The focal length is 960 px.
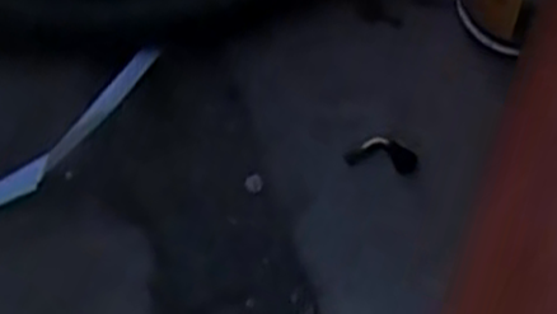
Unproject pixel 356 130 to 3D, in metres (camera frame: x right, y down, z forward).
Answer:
(0.050, -0.017, 0.606)

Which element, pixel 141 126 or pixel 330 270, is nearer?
pixel 330 270

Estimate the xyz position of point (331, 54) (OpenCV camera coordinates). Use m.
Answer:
(0.035, -0.069, 0.636)

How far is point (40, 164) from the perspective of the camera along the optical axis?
1.916ft

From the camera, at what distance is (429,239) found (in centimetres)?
58.6

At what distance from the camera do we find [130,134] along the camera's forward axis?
2.117 feet

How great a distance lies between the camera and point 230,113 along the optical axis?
63.7 cm

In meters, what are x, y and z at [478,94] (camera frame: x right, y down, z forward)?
(0.130, -0.041, 0.612)

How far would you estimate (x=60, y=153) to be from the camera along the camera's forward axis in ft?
1.943

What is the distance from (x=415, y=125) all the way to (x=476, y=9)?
84 millimetres

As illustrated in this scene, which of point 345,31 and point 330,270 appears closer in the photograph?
point 330,270

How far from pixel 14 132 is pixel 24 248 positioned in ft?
0.302

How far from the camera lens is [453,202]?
591mm

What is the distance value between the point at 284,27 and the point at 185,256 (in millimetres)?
164

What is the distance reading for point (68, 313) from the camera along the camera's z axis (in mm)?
576

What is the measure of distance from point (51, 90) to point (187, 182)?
4.43 inches

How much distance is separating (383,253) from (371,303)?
0.106 feet

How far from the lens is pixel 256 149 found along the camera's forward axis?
24.67 inches

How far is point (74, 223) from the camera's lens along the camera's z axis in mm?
601

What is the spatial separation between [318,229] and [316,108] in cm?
8.0
